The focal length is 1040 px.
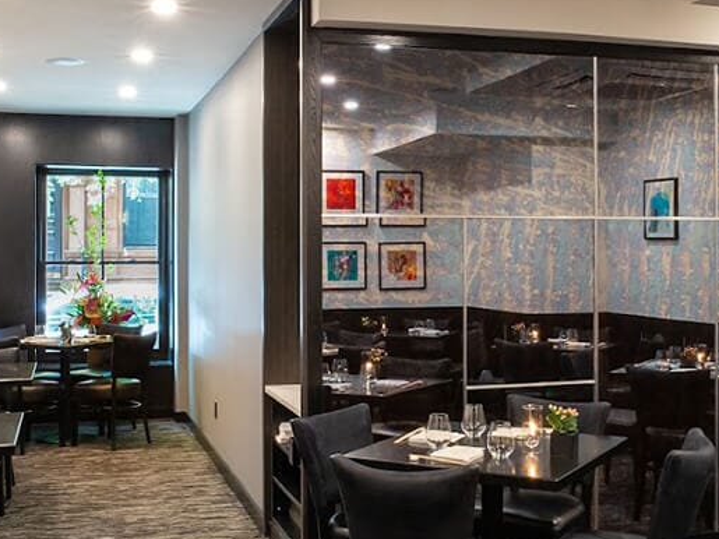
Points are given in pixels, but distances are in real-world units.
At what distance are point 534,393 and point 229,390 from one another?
2.60 metres

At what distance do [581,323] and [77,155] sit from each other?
5.79m

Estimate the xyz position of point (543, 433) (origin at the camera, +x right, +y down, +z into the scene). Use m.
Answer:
(0.75, 0.67, 4.20)

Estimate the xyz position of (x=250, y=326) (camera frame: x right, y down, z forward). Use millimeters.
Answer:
(-657, 346, 6263)

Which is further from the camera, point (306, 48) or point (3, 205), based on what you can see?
point (3, 205)

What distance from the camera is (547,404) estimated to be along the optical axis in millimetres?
4488

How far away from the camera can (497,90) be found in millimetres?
5164

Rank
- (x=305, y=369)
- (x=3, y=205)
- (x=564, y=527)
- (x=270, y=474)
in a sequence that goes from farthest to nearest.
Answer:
(x=3, y=205)
(x=270, y=474)
(x=305, y=369)
(x=564, y=527)

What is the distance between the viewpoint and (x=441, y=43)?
16.6ft

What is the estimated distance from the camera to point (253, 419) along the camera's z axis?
20.2ft

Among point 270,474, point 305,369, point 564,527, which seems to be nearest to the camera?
point 564,527

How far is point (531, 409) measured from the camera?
14.1 feet

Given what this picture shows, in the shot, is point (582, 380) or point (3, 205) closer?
point (582, 380)

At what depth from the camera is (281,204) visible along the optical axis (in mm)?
5708

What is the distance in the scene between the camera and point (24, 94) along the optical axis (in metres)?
8.37

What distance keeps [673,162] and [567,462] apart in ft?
7.40

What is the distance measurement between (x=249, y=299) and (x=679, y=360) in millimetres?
2502

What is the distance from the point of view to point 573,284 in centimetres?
527

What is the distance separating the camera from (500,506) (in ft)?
12.5

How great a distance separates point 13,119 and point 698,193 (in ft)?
20.8

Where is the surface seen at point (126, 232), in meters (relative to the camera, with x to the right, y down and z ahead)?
(-2.20, -0.34, 9.85)

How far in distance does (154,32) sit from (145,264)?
420 centimetres
